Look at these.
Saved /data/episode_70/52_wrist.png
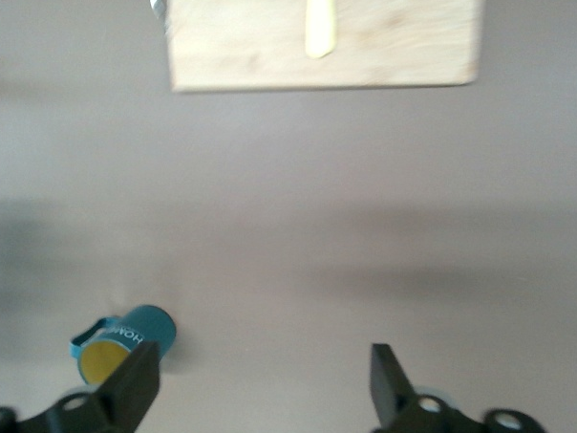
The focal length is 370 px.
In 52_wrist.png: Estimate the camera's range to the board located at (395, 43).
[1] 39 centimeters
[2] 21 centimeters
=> 1
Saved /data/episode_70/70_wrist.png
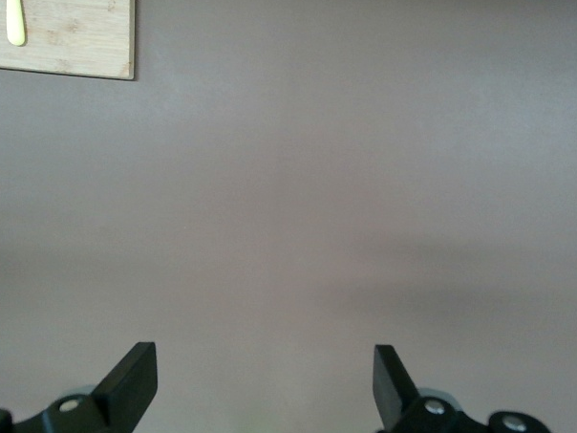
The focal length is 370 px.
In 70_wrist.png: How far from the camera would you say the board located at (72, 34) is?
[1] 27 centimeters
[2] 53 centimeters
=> 2
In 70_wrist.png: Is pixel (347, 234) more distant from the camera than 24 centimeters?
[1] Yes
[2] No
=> 1
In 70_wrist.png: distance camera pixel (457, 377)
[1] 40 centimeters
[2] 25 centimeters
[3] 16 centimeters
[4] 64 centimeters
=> 4
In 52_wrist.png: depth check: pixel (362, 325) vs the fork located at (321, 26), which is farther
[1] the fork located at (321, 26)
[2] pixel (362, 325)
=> 2
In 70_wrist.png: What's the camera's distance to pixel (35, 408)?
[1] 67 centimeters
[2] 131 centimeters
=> 1
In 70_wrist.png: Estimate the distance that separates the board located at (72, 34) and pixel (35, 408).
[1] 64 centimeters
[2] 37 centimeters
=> 1
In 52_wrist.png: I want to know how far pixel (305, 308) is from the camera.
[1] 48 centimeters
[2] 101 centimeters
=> 1
